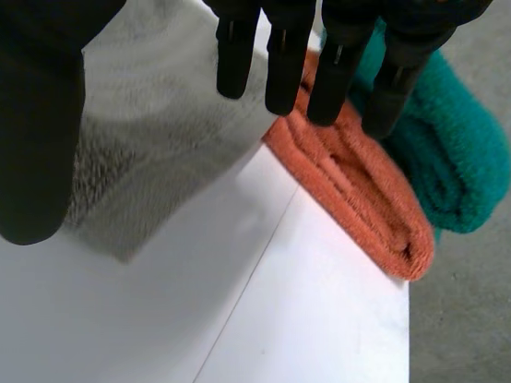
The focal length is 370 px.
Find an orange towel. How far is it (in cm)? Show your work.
Location: (340, 165)
Opposite edges: (315, 199), (383, 151)
Size in pixels = sqrt((383 - 315)^2 + (199 - 151)^2) = 83 px
True size ≈ 5.8 cm
Depth = focal length * true size / size in pixels = 370 * 5.8 / 83 = 25.9 cm
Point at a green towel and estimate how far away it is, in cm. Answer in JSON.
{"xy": [446, 142], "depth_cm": 22.1}
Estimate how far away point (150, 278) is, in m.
0.155
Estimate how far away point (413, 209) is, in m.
0.252
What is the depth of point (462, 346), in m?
0.815
